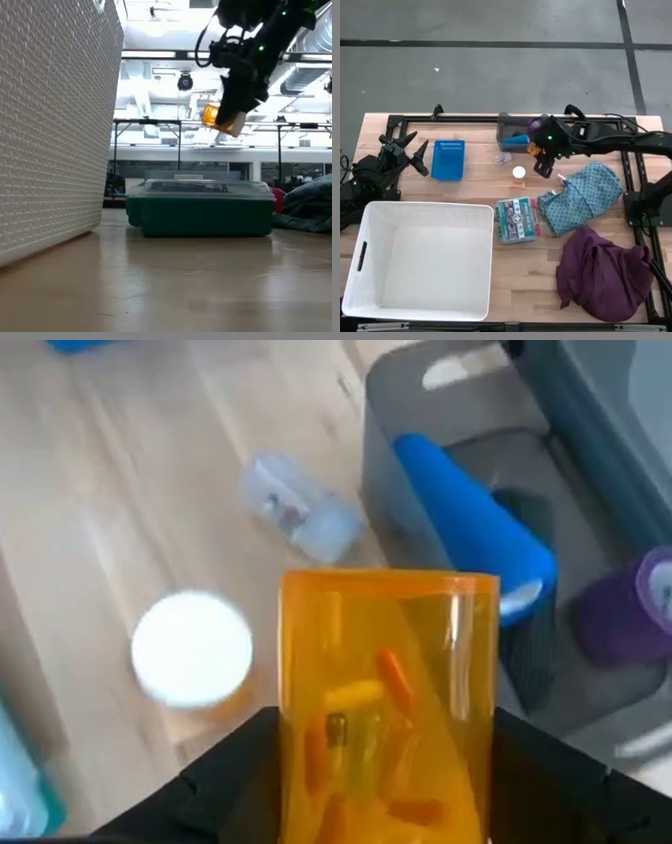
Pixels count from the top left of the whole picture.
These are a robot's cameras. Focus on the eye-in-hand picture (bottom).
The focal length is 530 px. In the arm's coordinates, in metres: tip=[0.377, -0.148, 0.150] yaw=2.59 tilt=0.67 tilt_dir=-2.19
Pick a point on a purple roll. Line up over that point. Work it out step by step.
Purple roll: pixel (651, 600)
Going straight down, the gripper lands at: (385, 727)
Offset right in the image ≈ 0.136 m
Offset up in the image ≈ 0.072 m
Image right, in the arm's axes = (cos(yaw), sin(yaw)) = (cos(2.59), sin(2.59)) = (-0.852, 0.524)
Image up, in the arm's axes = (-sin(yaw), cos(yaw)) = (-0.524, -0.852)
Move = offset right × image right + offset up × image up = 0.136 × (-0.852, 0.524) + 0.072 × (-0.524, -0.852) = (-0.154, 0.010) m
Goal = tip + move = (0.377, -0.148) + (-0.154, 0.010) = (0.223, -0.138) m
Length of the move = √((-0.154)² + 0.010²) = 0.154 m
Lined up to begin with (within 0.02 m)? 0.154 ≥ 0.02, so no
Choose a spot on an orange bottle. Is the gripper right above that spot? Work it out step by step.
Orange bottle: pixel (386, 725)
Going straight down, the gripper lands at: (385, 727)
Offset right in the image ≈ -0.004 m
Offset up in the image ≈ -0.003 m
Image right, in the arm's axes = (cos(yaw), sin(yaw)) = (cos(2.59), sin(2.59)) = (-0.852, 0.524)
Image up, in the arm's axes = (-sin(yaw), cos(yaw)) = (-0.524, -0.852)
Move = offset right × image right + offset up × image up = -0.004 × (-0.852, 0.524) + (-0.003) × (-0.524, -0.852) = (0.005, 0.000) m
Goal = tip + move = (0.377, -0.148) + (0.005, 0.000) = (0.382, -0.148) m
Length of the move = √(0.005² + 0.000²) = 0.005 m
Lined up (within 0.02 m)? 0.005 < 0.02, so yes
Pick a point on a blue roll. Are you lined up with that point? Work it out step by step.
Blue roll: pixel (473, 525)
Going straight down, the gripper lands at: (385, 727)
Offset right in the image ≈ 0.052 m
Offset up in the image ≈ 0.098 m
Image right, in the arm's axes = (cos(yaw), sin(yaw)) = (cos(2.59), sin(2.59)) = (-0.852, 0.524)
Image up, in the arm's axes = (-sin(yaw), cos(yaw)) = (-0.524, -0.852)
Move = offset right × image right + offset up × image up = 0.052 × (-0.852, 0.524) + 0.098 × (-0.524, -0.852) = (-0.096, -0.056) m
Goal = tip + move = (0.377, -0.148) + (-0.096, -0.056) = (0.281, -0.204) m
Length of the move = √((-0.096)² + (-0.056)²) = 0.111 m
Lined up (within 0.02 m)? 0.111 ≥ 0.02, so no
